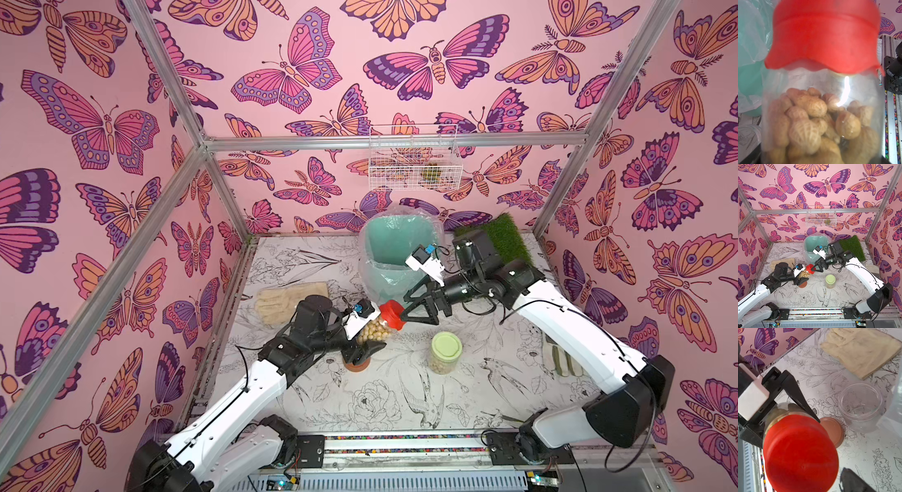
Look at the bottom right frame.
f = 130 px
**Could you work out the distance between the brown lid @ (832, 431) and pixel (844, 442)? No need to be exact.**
The segment joining the brown lid @ (832, 431) and pixel (844, 442) has a length of 0.04 meters.

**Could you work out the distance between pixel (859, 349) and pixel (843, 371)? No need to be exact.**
The segment joining pixel (859, 349) and pixel (843, 371) has a length of 0.08 meters.

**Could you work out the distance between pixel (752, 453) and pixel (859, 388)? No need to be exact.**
The segment joining pixel (752, 453) and pixel (859, 388) has a length of 0.40 meters.

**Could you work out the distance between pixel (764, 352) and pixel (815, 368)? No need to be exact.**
The segment joining pixel (764, 352) and pixel (815, 368) has a length of 0.32 meters.

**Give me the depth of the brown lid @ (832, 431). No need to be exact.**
Looking through the camera, the brown lid @ (832, 431) is about 0.39 meters away.

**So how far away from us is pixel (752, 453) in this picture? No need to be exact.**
Looking through the camera, pixel (752, 453) is about 0.45 meters away.

